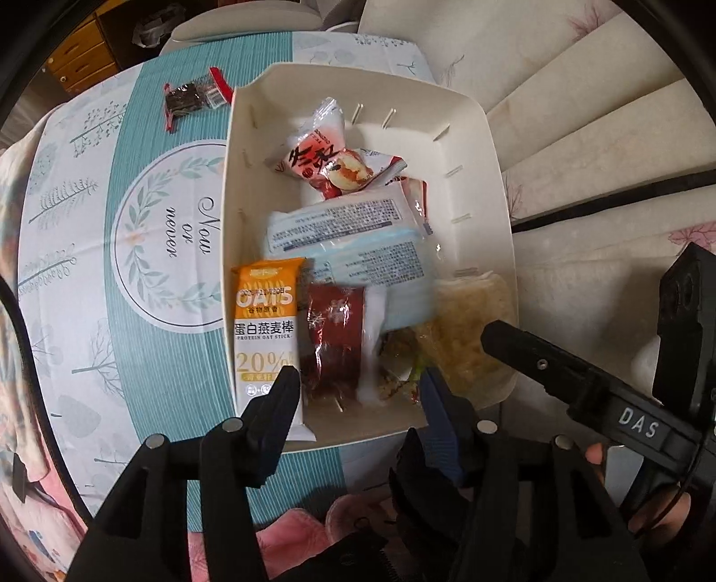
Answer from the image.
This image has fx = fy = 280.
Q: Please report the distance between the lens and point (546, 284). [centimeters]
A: 22cm
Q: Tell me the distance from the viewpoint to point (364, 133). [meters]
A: 0.28m
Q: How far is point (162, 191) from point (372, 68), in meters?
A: 0.32m
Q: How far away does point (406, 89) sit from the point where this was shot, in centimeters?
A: 22cm
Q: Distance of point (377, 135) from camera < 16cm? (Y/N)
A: N
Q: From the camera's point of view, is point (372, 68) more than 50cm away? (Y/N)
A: N
